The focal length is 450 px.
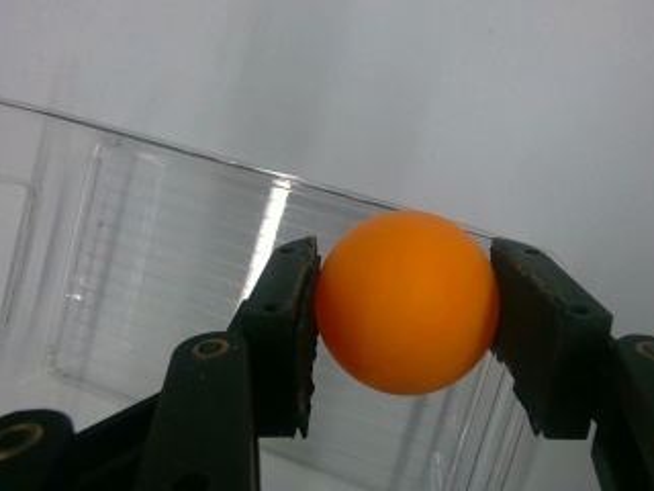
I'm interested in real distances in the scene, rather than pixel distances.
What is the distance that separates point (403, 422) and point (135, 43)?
0.27 m

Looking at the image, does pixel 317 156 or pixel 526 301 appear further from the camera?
pixel 317 156

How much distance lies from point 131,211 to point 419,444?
0.709 ft

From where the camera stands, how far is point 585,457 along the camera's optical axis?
0.22 metres

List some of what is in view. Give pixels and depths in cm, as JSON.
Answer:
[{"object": "orange ball", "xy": [405, 303], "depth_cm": 7.4}, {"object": "bin", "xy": [135, 236], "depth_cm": 27.7}]

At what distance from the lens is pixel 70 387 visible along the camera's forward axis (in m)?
0.29

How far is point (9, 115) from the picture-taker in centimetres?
29.7

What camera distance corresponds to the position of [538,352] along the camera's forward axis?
66mm

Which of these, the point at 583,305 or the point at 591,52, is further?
the point at 591,52

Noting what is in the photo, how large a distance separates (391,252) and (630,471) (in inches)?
1.85

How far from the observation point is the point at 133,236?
27.8 cm

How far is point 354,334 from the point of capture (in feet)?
0.25

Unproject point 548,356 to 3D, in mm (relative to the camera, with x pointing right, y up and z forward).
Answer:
(33, -17, 63)

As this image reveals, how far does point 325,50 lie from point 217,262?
0.14m

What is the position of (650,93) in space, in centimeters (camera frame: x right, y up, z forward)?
(16.1, 7.6, 20.6)

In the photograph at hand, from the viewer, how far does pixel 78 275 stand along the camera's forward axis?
11.38 inches

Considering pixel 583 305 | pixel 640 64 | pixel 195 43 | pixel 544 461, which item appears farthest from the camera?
pixel 195 43

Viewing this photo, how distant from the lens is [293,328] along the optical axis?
0.231ft
